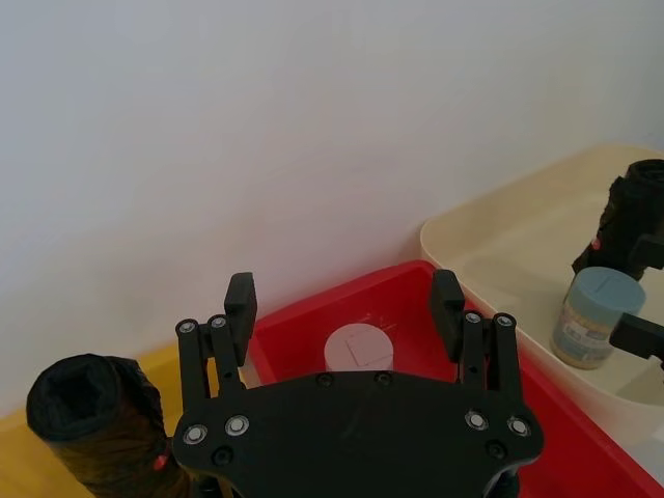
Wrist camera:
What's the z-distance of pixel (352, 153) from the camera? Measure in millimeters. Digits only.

330

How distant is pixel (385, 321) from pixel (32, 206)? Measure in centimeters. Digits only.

30.2

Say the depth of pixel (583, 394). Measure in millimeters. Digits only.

272

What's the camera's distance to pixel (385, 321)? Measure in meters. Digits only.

0.408

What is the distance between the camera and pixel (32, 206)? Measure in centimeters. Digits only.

21.8

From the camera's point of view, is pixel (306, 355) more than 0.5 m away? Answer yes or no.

no

